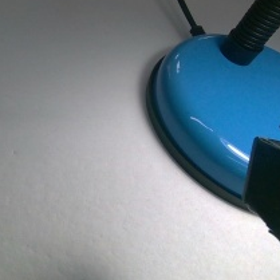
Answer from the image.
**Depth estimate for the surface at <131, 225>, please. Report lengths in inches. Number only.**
5

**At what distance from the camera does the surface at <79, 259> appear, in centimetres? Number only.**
12

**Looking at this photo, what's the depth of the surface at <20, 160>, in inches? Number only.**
5

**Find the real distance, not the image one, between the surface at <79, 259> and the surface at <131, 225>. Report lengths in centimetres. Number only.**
3

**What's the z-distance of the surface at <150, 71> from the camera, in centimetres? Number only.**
22

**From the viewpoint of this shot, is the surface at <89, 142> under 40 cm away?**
yes

